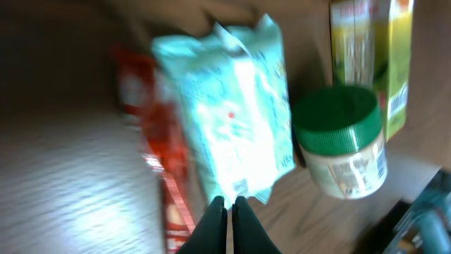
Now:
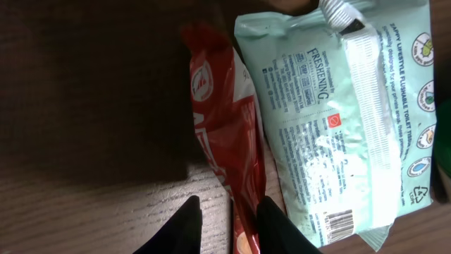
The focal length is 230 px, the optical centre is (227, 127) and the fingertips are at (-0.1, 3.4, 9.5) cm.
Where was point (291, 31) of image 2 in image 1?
[200, 53]
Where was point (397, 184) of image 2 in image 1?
[273, 156]
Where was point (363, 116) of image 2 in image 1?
[248, 112]
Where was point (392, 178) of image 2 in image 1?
[269, 152]
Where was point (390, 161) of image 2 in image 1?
[267, 141]
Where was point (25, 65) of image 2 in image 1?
out of view
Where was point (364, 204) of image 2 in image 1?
[253, 173]
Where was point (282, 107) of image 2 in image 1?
[195, 107]
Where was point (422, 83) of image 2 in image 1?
[280, 90]
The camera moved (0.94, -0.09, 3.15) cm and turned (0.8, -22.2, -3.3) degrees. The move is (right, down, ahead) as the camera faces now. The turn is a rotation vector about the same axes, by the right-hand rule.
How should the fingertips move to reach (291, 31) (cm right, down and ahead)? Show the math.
Match in image 1: (200, 53)
Lens distortion: small
Without the rotation = (200, 53) rotated by (-0.8, 22.2, 3.3) degrees = (295, 55)
Disparity in y = 55 - 31 = 24 px
Pixels from centre = 55 - 127 = -72 px
Depth = (focal length · move down - pixels from centre · move ahead) / disparity = (230 · (-0.09) - (-72) · 3.15) / 24 = (-20.7 - (-226.8)) / 24 = 206.1 / 24 = 8.6 cm
Right of the camera = (x - centre x) · depth / focal length = (291 - 227) · 8.6 / 230 = 2.4 cm
Down from the camera = (y - centre y) · depth / focal length = (31 - 127) · 8.6 / 230 = -3.6 cm
From the fingertips = (right, down, depth) - fingertips = (2.4, -3.6, 8.6) - (-0.1, 3.4, 9.5) = (2.5, -7.0, -0.9) cm
Between the fingers? no
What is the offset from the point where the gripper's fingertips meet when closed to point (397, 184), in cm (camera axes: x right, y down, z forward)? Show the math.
Match in image 1: (273, 156)
Lens distortion: small, but the shift is too small to rely on once the turn is undone
Estimated depth ≈ 10.8 cm
Right of the camera = (x - centre x) · depth / focal length = (397 - 227) · 10.8 / 230 = 8.0 cm
Down from the camera = (y - centre y) · depth / focal length = (184 - 127) · 10.8 / 230 = 2.7 cm
From the fingertips = (right, down, depth) - fingertips = (8.0, 2.7, 10.8) - (-0.1, 3.4, 9.5) = (8.1, -0.7, 1.3) cm
Between the fingers? no
